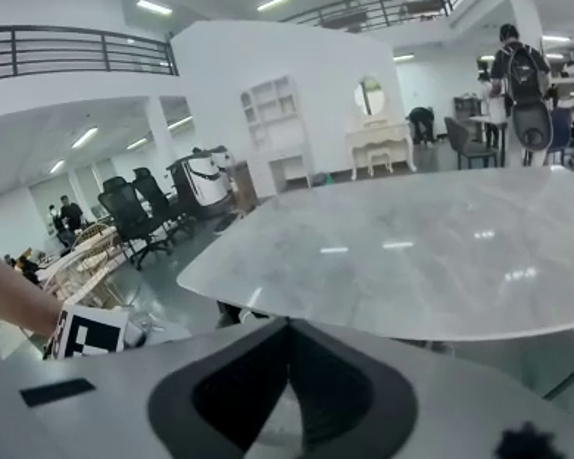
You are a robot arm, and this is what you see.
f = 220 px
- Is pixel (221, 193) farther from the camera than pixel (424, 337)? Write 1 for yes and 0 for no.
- 1
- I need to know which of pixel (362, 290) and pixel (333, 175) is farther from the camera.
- Pixel (333, 175).
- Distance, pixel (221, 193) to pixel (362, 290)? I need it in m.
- 3.51 metres.
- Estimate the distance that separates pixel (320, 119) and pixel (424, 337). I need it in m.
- 3.66 metres.
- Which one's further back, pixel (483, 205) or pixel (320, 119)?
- Pixel (320, 119).
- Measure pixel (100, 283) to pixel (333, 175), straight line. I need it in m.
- 3.53 metres.
